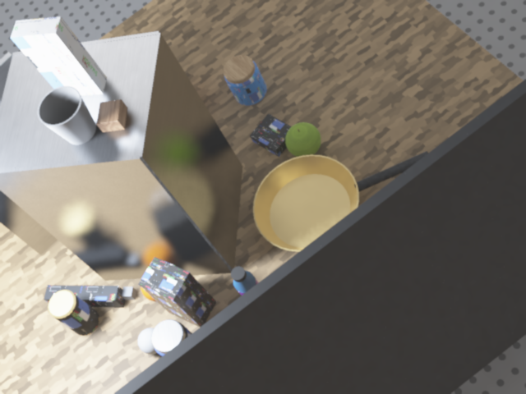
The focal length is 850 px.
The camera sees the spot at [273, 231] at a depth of 191 centimetres.
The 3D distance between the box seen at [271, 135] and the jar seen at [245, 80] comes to 15 centimetres.
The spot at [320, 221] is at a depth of 189 centimetres.
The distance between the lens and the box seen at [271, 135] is 200 centimetres.
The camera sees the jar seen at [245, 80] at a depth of 201 centimetres.
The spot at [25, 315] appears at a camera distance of 200 centimetres.
